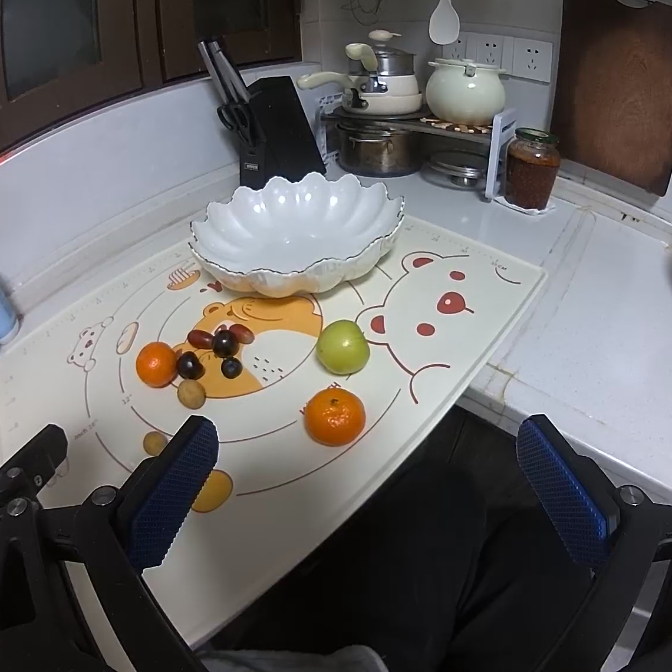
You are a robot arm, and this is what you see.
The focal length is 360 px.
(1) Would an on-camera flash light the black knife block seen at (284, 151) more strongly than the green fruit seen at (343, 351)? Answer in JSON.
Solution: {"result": "no"}
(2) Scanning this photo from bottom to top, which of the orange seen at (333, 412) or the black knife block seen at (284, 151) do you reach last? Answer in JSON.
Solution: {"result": "the black knife block"}
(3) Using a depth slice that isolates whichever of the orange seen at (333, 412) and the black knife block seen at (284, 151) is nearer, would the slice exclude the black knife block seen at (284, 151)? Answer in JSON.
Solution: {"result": "yes"}
